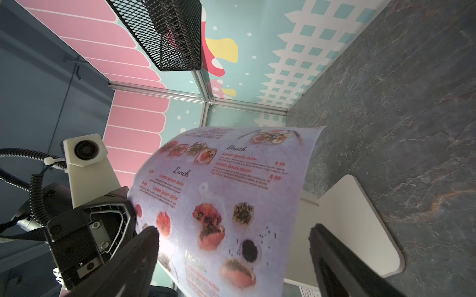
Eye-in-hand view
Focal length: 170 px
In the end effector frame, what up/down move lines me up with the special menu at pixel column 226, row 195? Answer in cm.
up 1.7cm
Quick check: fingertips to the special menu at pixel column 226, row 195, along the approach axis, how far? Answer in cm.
1.5cm
